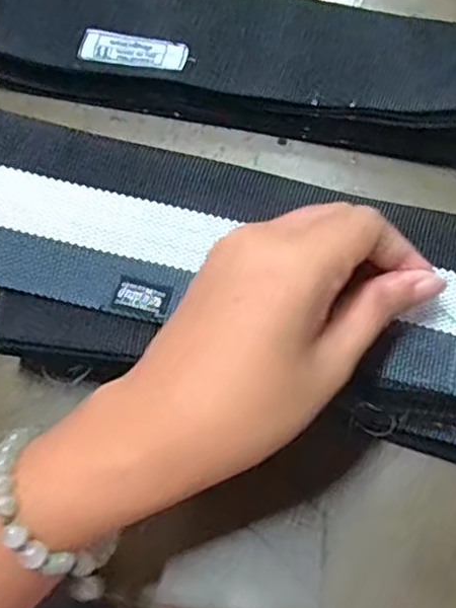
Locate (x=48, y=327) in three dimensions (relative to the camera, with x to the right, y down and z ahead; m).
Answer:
(-0.076, 0.009, 0.289)

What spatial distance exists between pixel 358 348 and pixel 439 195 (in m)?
0.14

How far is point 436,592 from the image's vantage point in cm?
28.9

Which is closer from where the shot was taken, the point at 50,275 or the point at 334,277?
the point at 334,277

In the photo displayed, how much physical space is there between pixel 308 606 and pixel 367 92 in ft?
0.81

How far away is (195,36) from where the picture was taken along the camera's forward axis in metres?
0.36

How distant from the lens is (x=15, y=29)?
1.191 feet

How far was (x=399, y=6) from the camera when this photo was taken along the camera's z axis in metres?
0.38

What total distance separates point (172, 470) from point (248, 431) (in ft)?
0.09

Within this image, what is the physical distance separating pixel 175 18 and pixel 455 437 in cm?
26.6

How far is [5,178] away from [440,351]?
7.88 inches

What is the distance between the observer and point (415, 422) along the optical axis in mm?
281

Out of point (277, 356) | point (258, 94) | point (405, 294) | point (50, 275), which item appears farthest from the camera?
point (258, 94)

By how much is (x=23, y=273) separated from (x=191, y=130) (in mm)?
136

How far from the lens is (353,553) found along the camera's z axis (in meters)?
0.30

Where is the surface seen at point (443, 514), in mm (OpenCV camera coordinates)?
(98, 95, 296)

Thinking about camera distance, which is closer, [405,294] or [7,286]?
[405,294]

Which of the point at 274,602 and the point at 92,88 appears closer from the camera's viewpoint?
the point at 274,602

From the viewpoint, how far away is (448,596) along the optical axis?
288 millimetres

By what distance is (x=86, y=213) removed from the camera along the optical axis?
11.67 inches

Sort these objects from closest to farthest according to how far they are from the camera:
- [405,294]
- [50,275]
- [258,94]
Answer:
[405,294], [50,275], [258,94]

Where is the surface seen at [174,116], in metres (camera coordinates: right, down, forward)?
(-0.030, -0.108, 0.370)

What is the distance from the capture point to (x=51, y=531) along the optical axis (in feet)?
0.75
